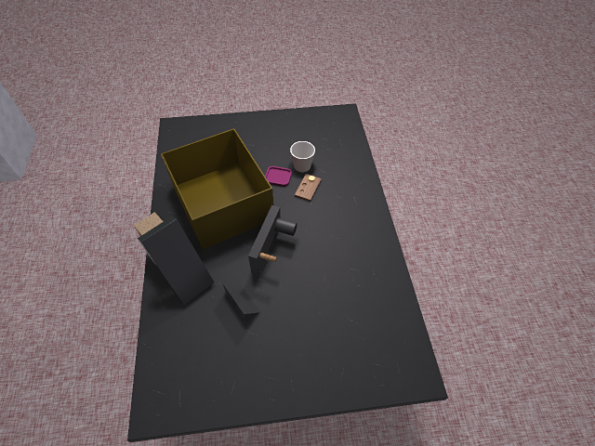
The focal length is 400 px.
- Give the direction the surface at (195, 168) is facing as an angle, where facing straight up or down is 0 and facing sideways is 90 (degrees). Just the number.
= 90
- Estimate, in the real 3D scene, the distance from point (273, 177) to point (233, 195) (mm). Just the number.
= 153
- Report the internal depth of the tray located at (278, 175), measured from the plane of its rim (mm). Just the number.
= 8
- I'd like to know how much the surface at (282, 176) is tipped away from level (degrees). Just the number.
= 1
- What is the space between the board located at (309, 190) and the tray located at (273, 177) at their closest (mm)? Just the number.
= 38
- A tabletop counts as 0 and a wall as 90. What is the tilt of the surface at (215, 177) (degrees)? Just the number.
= 0
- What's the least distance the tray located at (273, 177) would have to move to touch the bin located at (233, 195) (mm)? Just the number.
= 40
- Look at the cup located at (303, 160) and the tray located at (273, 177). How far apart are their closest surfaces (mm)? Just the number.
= 19
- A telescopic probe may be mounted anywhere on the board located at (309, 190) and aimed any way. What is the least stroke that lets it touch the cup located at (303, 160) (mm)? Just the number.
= 15
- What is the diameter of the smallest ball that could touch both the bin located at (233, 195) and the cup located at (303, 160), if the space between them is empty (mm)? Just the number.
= 146
